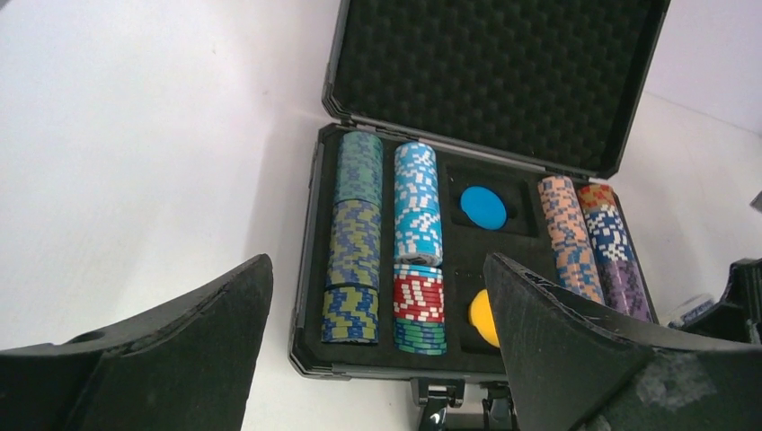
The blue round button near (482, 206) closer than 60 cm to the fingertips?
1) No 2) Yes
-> 2
